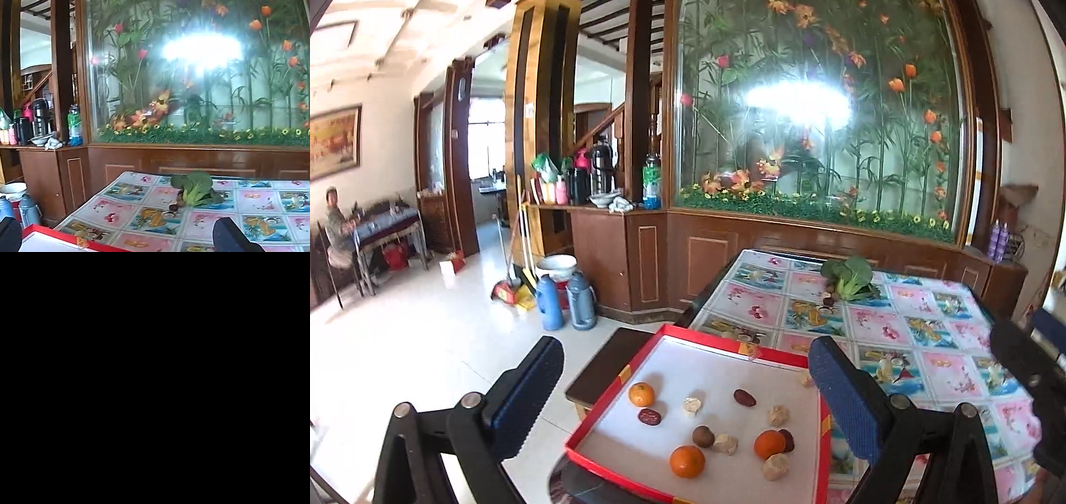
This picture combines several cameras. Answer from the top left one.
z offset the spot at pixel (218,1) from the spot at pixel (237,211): 80 centimetres.
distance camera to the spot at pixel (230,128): 149 centimetres.
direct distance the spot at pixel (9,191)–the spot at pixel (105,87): 125 centimetres.
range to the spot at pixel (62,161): 155 centimetres.
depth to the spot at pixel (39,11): 344 centimetres.
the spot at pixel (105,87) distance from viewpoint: 163 centimetres.
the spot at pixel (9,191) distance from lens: 164 centimetres.
